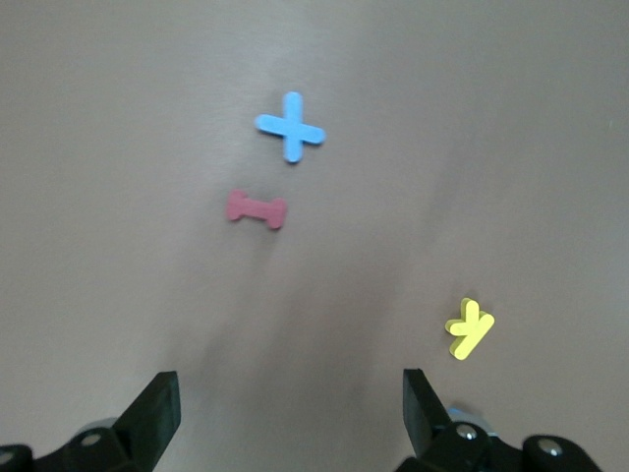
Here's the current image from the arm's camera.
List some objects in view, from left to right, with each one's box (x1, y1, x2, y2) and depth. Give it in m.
pink bone-shaped piece: [226, 189, 287, 229]; 0.209 m
blue cross-shaped piece: [256, 91, 325, 163]; 0.209 m
yellow letter-shaped piece: [445, 298, 494, 360]; 0.229 m

